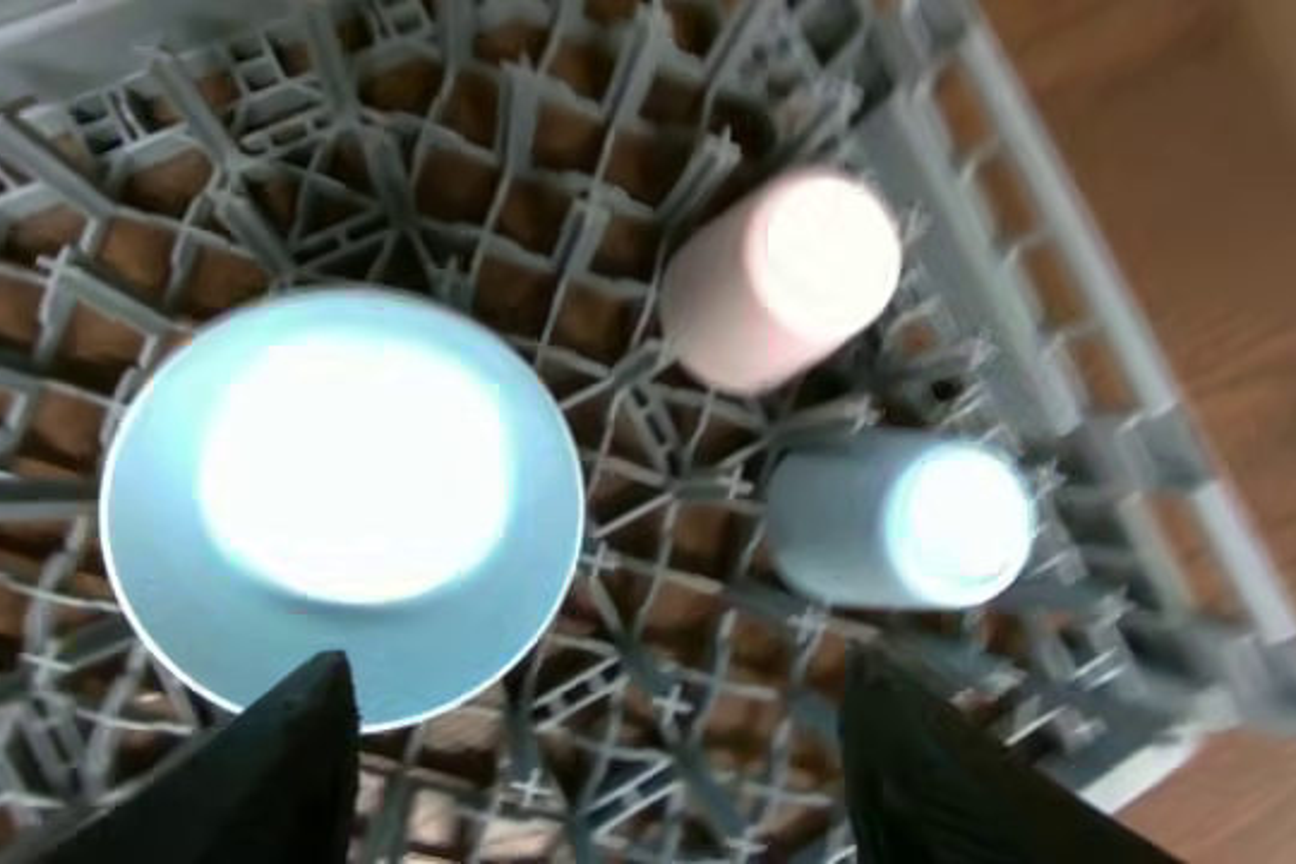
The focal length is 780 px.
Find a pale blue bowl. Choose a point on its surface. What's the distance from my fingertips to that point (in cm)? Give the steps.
Where the fingertips would meet: at (605, 714), depth ≈ 9.5 cm
Pale blue bowl: at (339, 502), depth ≈ 22.6 cm
Forward = object depth - fingertip depth = 22.6 - 9.5 = 13.1 cm
Right of the fingertips ≈ -7.7 cm
Down from the fingertips ≈ -1.3 cm
Straight-line distance = sqrt(forward^2 + right^2 + down^2) = sqrt(13.1^2 + (-7.7)^2 + (-1.3)^2) = 15.3 cm
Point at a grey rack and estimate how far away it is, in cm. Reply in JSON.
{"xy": [639, 697], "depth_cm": 33.0}
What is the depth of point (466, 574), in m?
0.230
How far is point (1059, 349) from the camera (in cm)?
31.6
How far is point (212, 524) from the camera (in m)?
0.216
